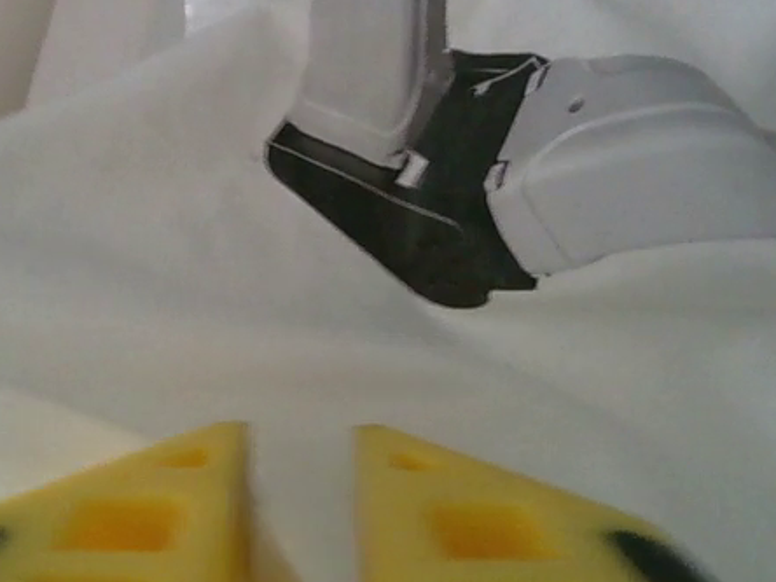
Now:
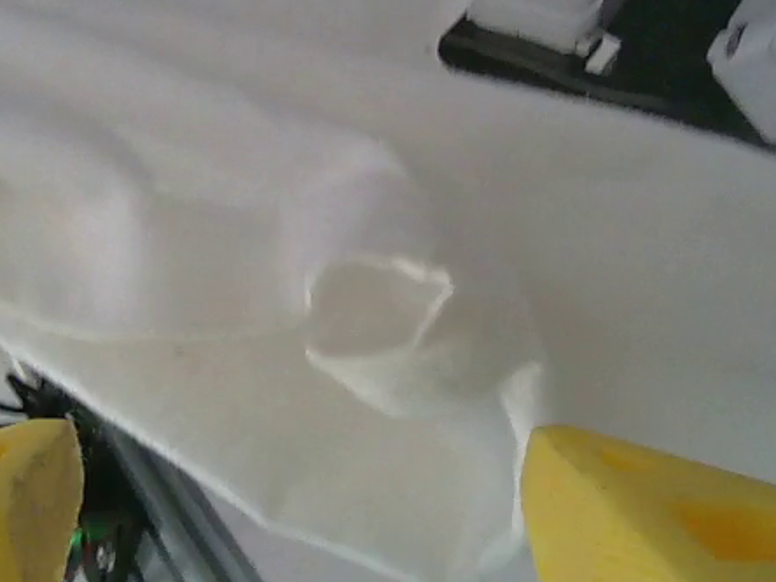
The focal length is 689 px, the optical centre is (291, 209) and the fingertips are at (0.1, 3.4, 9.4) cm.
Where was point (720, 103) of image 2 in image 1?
[492, 234]
